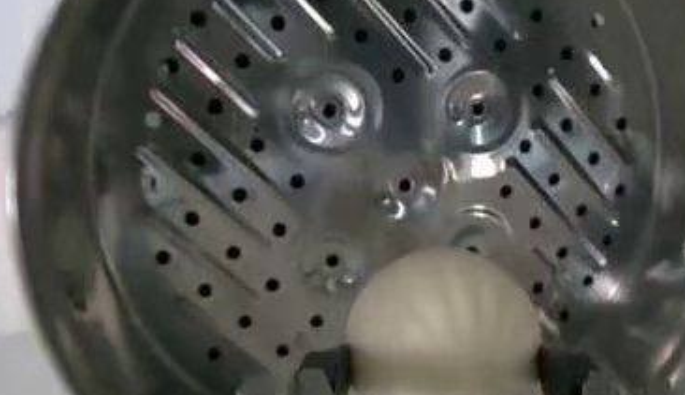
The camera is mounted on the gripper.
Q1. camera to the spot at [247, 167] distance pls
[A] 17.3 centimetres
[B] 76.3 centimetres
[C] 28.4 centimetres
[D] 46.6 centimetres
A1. [C] 28.4 centimetres

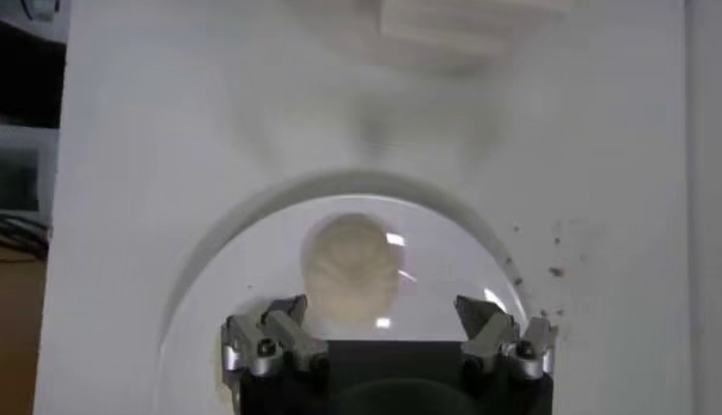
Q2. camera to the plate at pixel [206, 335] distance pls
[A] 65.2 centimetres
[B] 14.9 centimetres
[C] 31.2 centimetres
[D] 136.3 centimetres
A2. [C] 31.2 centimetres

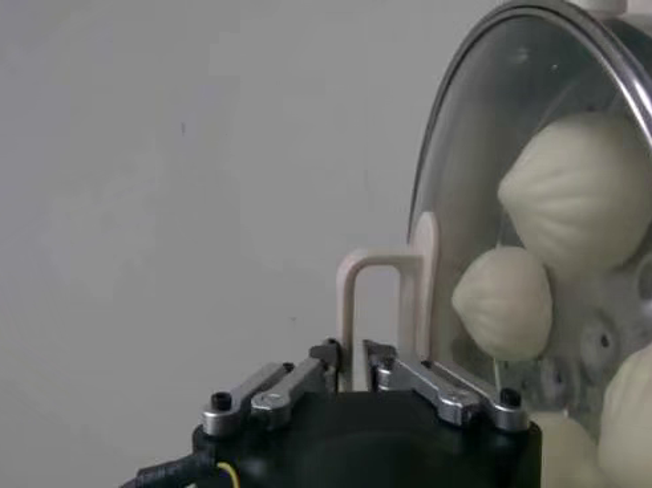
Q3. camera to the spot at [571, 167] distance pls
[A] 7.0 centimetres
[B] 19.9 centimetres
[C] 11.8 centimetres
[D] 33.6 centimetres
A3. [B] 19.9 centimetres

